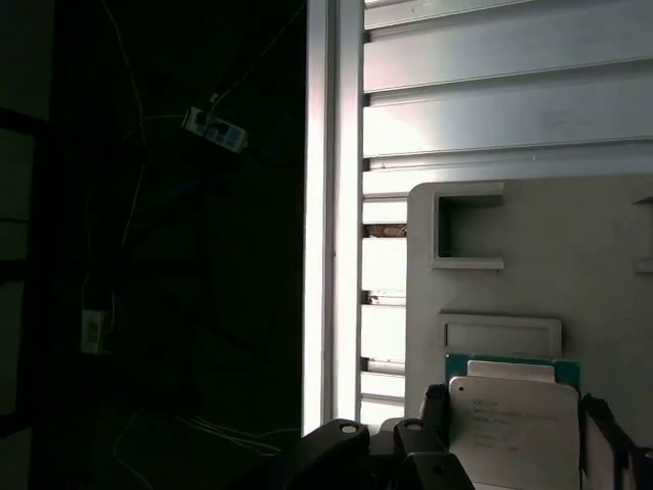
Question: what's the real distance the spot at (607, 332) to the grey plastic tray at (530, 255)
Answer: 4.6 cm

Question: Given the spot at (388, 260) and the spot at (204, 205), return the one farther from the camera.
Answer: The spot at (204, 205)

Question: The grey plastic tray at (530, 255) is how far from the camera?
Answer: 19.3 cm

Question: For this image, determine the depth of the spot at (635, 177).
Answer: 17.3 cm

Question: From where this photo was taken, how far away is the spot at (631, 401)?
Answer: 17.3 cm

